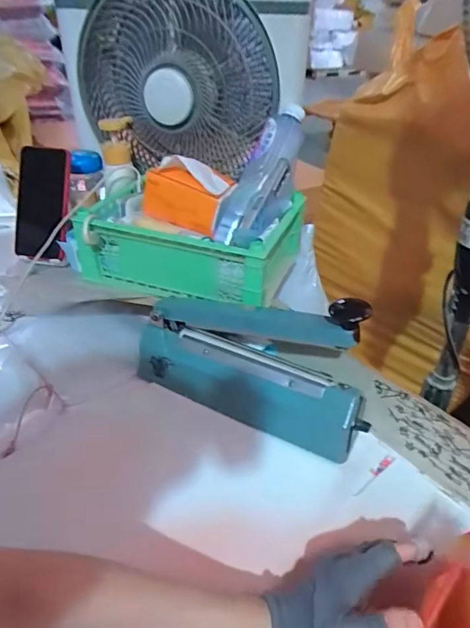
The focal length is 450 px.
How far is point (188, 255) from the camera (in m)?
0.621
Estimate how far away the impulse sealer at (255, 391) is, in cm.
56.3
